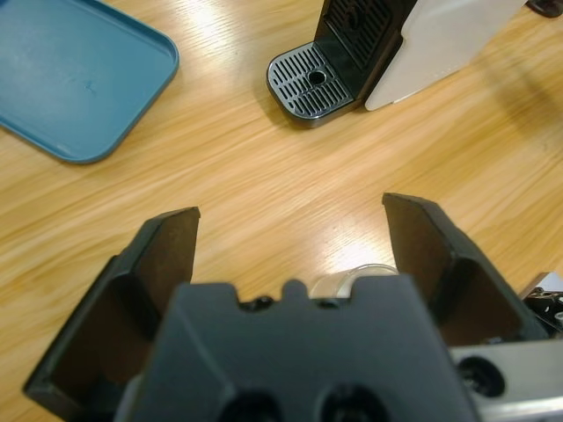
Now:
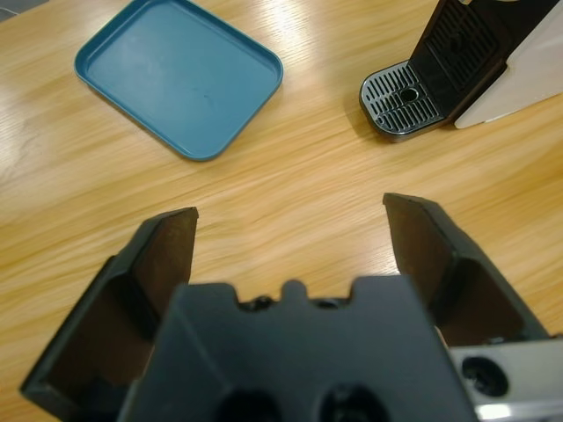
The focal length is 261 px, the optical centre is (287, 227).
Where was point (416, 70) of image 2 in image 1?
[321, 52]
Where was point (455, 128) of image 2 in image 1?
[366, 111]
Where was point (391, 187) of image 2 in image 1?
[312, 175]
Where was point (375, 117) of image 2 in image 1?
[285, 102]
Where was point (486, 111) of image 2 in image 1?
[392, 90]
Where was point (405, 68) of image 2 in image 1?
[310, 49]
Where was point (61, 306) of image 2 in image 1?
out of view
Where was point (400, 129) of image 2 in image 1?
[312, 114]
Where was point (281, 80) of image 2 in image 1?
[177, 65]
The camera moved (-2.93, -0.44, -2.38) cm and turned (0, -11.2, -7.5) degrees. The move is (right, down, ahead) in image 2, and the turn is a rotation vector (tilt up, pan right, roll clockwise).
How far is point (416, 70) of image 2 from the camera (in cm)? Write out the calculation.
Match in image 1: (321, 52)
Lens distortion: small
Corrected for the turn = (321, 52) rotated by (0, 11.2, 7.5) degrees = (399, 52)
Parallax in y = 52 - 70 = -18 px
Pixels from centre = 52 - 227 = -175 px
Depth = (focal length * move down - pixels from centre * move ahead) / parallax = (261 * (-0.44) - (-175) * (-2.38)) / (-18) = (-114.84 - 416.5) / (-18) = -531.34 / (-18) = 29.5 cm
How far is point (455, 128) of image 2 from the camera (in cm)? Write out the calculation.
Match in image 1: (366, 111)
Lens distortion: small
Corrected for the turn = (366, 111) rotated by (0, 11.2, 7.5) degrees = (442, 116)
Parallax in x = 442 - 455 = -13 px
Pixels from centre = 442 - 287 = 155 px
Depth = (focal length * move right - pixels from centre * move ahead) / parallax = (261 * (-2.93) - 155 * (-2.38)) / (-13) = (-764.73 - (-368.9)) / (-13) = -395.83 / (-13) = 30.4 cm
